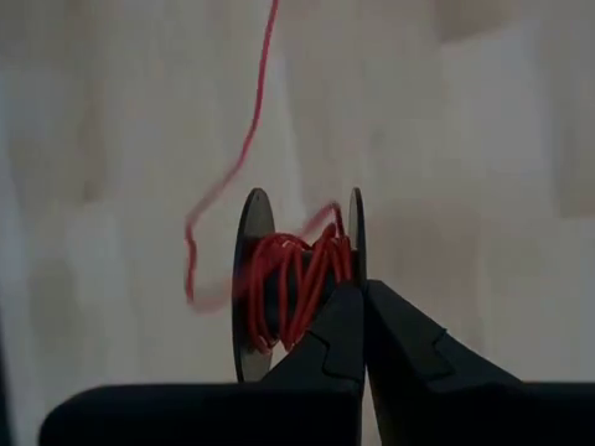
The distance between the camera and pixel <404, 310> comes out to 8.0 cm.
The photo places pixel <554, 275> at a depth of 18.9 cm.
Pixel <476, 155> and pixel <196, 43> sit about 17.7 cm from each other.
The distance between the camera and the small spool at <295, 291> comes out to 11.9 cm.
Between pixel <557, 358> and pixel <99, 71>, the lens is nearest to pixel <557, 358>.
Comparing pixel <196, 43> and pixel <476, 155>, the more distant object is pixel <196, 43>.
